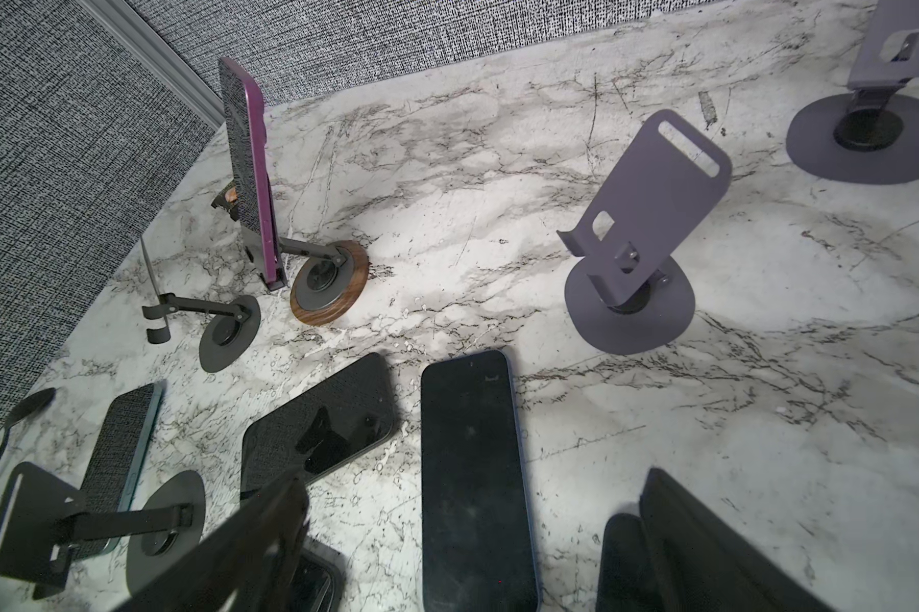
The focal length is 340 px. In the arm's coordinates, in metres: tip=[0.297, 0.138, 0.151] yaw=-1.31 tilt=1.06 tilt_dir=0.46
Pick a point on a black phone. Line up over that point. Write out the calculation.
Black phone: pixel (478, 546)
Going straight down, the gripper lands at: (556, 512)
Offset right in the picture ≈ -0.048 m
Offset up in the picture ≈ -0.017 m
Picture right, in the arm's axes = (cos(yaw), sin(yaw)) = (cos(-1.31), sin(-1.31)) = (0.258, -0.966)
Picture up, in the arm's axes = (-sin(yaw), cos(yaw)) = (0.966, 0.258)
Move = offset right × picture right + offset up × picture up = -0.048 × (0.258, -0.966) + (-0.017) × (0.966, 0.258) = (-0.029, 0.042) m
Goal = tip + move = (0.297, 0.138) + (-0.029, 0.042) = (0.268, 0.180) m
Length of the move = √((-0.029)² + 0.042²) = 0.051 m
Lined up before moving (within 0.02 m)? 0.051 ≥ 0.02, so no
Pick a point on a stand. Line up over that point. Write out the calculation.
Stand: pixel (628, 287)
Going straight down, the gripper lands at: (556, 512)
Offset right in the picture ≈ 0.061 m
Offset up in the picture ≈ 0.098 m
Picture right, in the arm's axes = (cos(yaw), sin(yaw)) = (cos(-1.31), sin(-1.31)) = (0.258, -0.966)
Picture up, in the arm's axes = (-sin(yaw), cos(yaw)) = (0.966, 0.258)
Move = offset right × picture right + offset up × picture up = 0.061 × (0.258, -0.966) + 0.098 × (0.966, 0.258) = (0.110, -0.034) m
Goal = tip + move = (0.297, 0.138) + (0.110, -0.034) = (0.407, 0.104) m
Length of the move = √(0.110² + (-0.034)²) = 0.115 m
Lined up before moving (within 0.02 m)? 0.115 ≥ 0.02, so no
